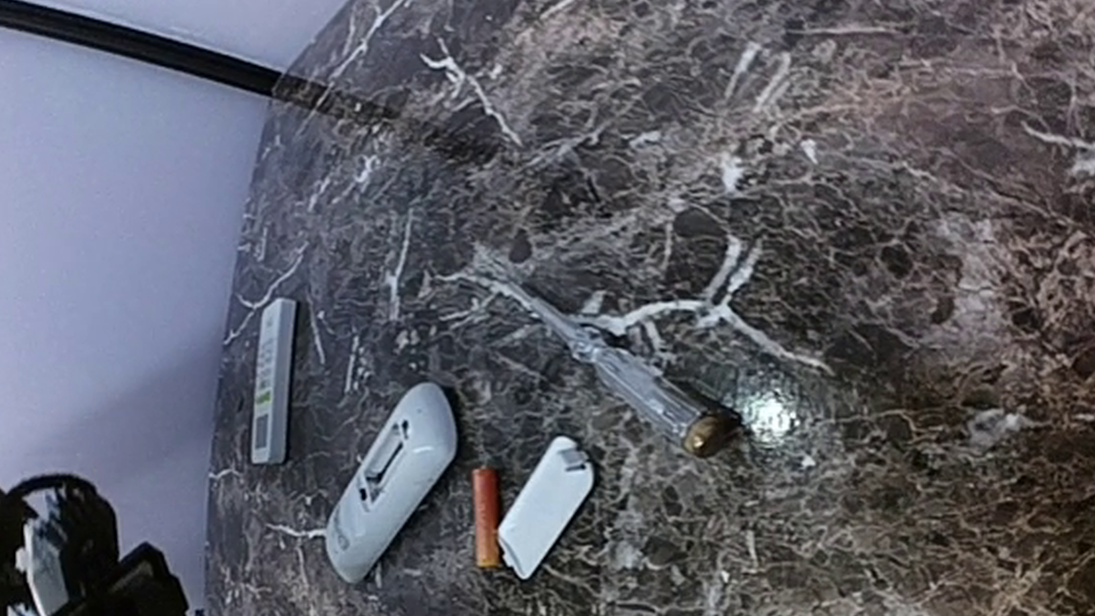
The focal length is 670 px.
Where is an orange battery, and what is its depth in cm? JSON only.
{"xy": [487, 519], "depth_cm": 28.0}
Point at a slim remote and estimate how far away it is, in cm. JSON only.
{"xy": [270, 423], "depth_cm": 50.6}
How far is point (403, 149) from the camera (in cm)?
41.9
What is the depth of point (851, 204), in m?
0.18
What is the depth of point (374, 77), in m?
0.49
